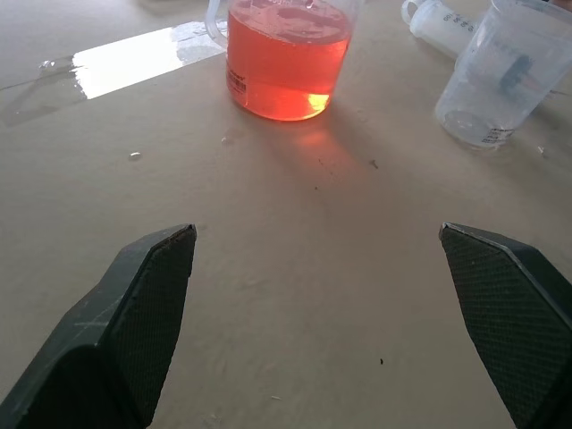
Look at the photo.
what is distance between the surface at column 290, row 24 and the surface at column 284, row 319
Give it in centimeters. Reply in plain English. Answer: About 15.1 cm, straight-line.
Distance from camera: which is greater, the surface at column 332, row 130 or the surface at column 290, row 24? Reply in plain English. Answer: My answer is the surface at column 332, row 130.
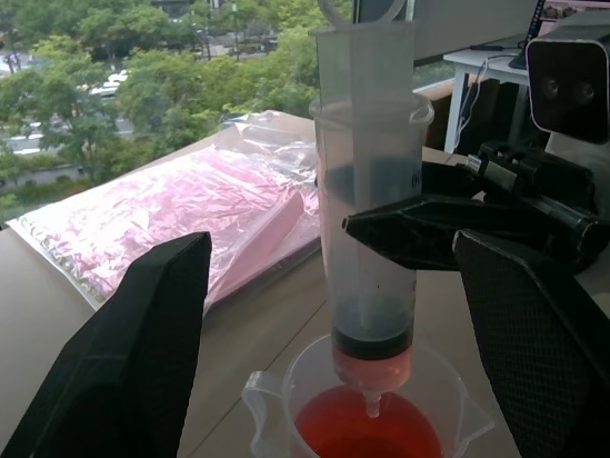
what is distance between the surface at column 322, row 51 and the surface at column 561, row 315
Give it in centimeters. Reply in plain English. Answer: About 10.4 cm, straight-line.
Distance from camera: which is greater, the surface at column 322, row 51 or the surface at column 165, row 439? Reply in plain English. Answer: My answer is the surface at column 322, row 51.
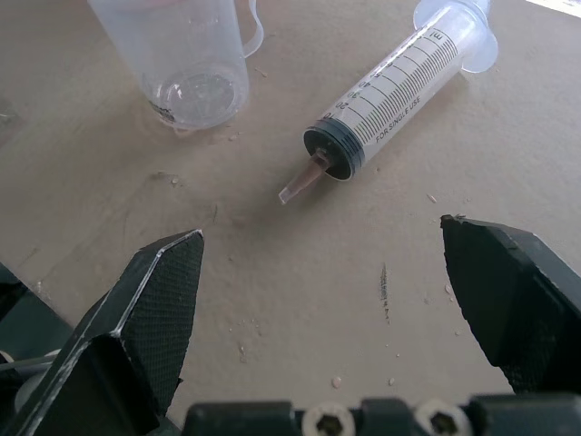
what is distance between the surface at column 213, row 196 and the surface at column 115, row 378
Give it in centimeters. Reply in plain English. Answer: About 17.7 cm, straight-line.
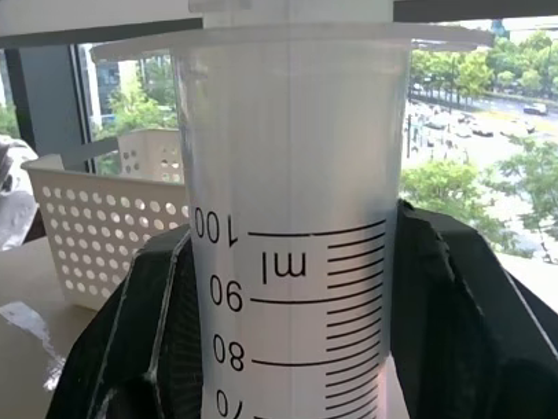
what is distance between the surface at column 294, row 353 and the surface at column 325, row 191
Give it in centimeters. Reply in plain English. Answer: About 2.6 cm, straight-line.
